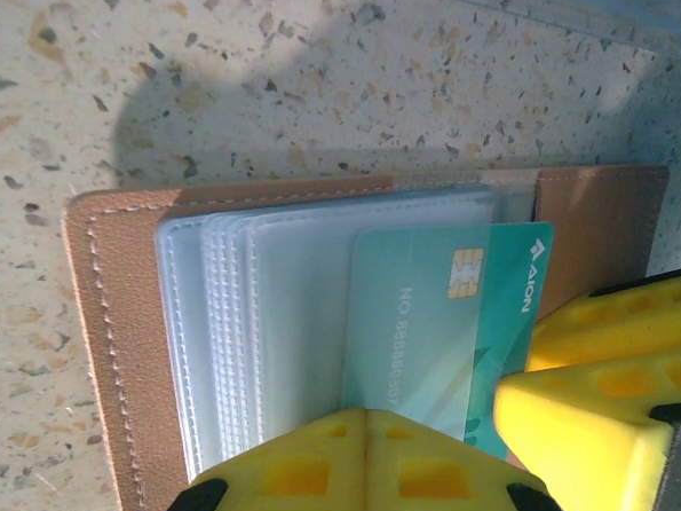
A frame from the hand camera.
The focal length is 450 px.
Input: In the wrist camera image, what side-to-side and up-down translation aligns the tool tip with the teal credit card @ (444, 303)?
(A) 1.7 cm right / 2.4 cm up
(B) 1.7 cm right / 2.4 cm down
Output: (A)
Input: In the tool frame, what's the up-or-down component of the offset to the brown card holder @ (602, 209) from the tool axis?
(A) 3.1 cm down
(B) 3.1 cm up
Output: (B)
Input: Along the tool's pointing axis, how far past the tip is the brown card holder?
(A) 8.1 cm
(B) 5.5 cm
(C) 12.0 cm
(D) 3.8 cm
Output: (B)
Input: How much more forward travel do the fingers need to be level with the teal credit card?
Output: 1.4 cm
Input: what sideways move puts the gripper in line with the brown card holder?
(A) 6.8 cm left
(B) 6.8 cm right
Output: (B)
